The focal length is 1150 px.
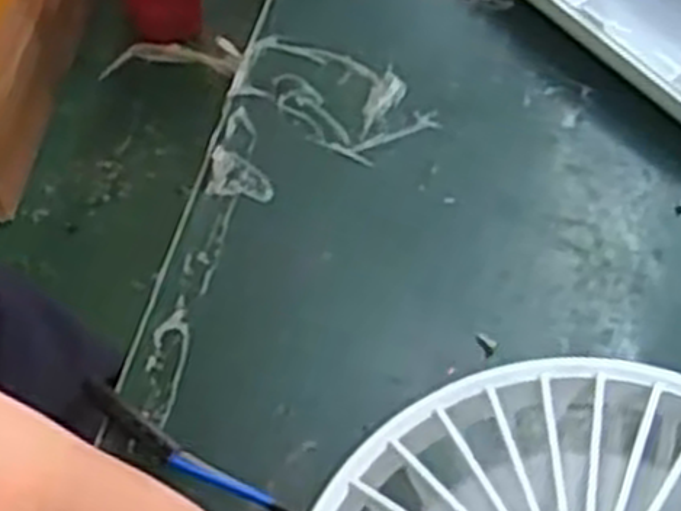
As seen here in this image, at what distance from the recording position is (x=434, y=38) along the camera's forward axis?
326 millimetres

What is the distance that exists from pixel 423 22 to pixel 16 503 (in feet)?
0.630

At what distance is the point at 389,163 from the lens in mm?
303

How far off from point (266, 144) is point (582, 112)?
8.7cm

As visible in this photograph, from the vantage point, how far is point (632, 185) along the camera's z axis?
0.984 feet

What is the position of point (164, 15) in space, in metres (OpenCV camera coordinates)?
(-0.190, -0.261, 1.248)

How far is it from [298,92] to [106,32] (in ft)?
3.221

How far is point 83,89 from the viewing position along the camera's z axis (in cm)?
119.4

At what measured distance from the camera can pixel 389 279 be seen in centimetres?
28.5

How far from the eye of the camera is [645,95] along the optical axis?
30.6 centimetres

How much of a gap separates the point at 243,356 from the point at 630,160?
11.6 cm

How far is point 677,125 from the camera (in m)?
0.304

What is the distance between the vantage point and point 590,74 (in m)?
0.317

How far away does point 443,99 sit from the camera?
1.030 feet

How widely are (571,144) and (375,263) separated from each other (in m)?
0.065

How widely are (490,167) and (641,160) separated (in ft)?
0.134

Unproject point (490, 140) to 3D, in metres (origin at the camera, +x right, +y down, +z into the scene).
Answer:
(0.040, -0.031, 0.308)

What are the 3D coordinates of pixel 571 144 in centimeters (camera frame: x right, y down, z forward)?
(6.2, -3.0, 30.7)
